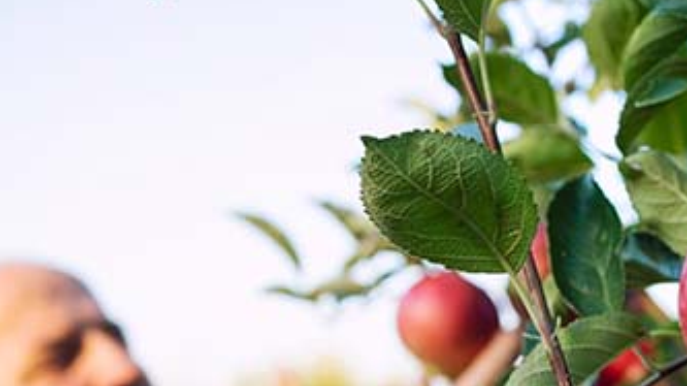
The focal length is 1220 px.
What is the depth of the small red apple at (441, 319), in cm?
90.1
